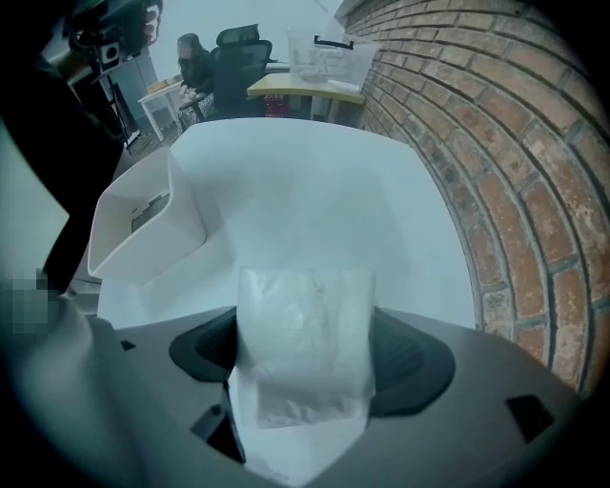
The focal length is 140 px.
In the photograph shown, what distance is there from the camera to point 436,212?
0.701 ft

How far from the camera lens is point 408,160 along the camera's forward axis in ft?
0.88

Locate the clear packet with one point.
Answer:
(305, 343)

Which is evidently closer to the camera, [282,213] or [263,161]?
[282,213]

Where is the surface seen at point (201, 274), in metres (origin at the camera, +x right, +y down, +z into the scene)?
(-0.122, 0.037, 0.144)

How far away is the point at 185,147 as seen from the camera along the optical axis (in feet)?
0.72

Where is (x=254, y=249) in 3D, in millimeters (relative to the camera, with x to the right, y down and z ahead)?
(-60, 8, 162)

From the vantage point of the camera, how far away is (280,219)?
178 mm

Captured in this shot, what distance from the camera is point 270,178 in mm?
201

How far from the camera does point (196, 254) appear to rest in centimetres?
15.2

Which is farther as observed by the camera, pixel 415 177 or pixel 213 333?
pixel 415 177

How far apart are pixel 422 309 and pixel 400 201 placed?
0.551ft

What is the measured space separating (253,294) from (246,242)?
0.11m

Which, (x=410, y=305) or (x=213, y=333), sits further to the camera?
(x=410, y=305)

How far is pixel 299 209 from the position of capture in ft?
0.61

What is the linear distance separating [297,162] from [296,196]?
0.07 m

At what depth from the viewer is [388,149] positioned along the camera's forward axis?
0.27m

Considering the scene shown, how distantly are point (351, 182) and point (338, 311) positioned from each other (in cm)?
20.2
